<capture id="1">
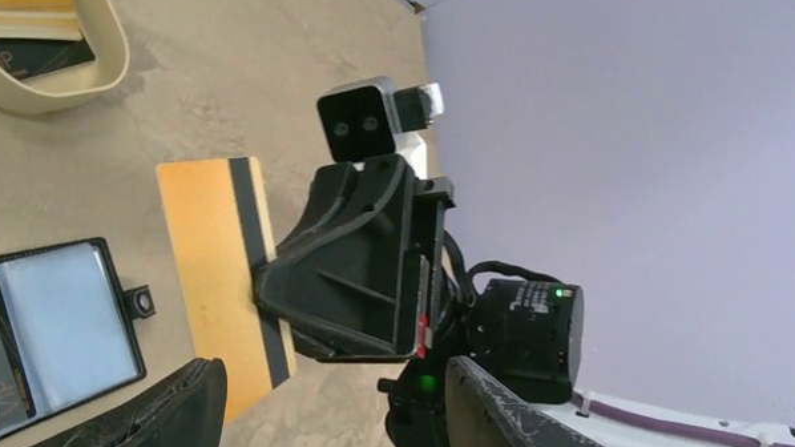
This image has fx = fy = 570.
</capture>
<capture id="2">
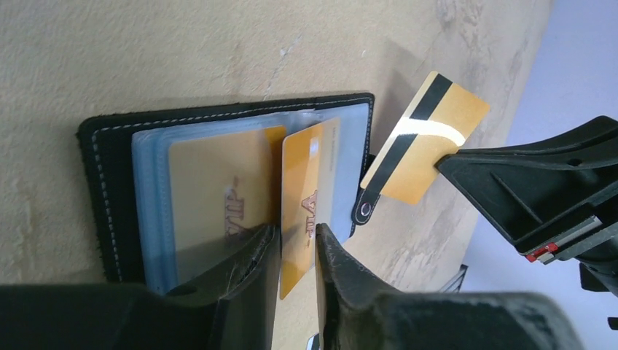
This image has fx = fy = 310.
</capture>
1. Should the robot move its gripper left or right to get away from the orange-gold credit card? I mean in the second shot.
left
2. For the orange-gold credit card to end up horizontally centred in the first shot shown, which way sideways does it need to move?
right
